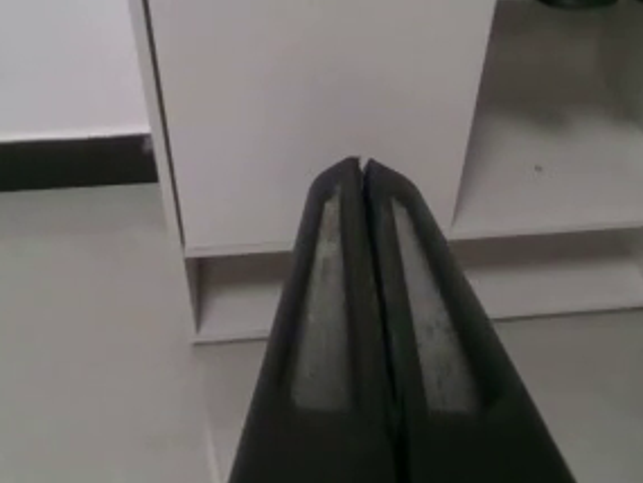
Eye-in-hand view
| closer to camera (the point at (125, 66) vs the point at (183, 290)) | The point at (183, 290) |
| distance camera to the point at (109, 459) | 735 millimeters |
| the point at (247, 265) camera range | 867 millimeters |
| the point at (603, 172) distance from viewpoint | 804 millimeters |
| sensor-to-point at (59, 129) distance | 907 millimeters |
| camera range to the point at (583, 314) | 871 millimeters |
